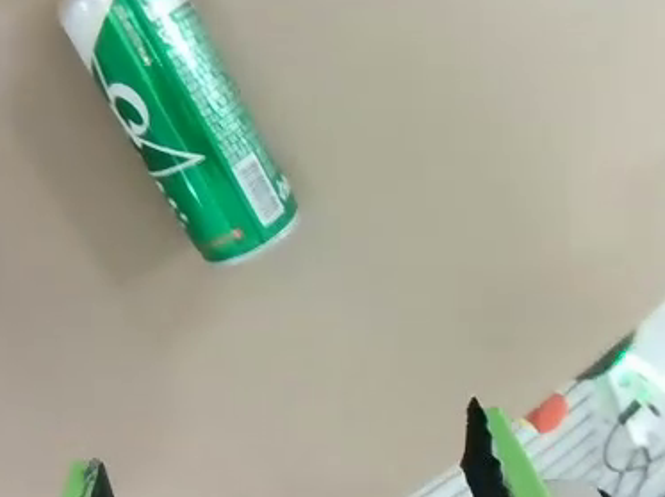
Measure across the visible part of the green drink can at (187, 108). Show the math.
Actual span ~ 5.0 cm
Edges: (132, 141), (232, 83)
Span in the image = sqrt((232 - 132)**2 + (141 - 83)**2) = 116 px
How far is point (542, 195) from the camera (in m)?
0.393
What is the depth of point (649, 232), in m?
0.443
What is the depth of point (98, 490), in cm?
12.9
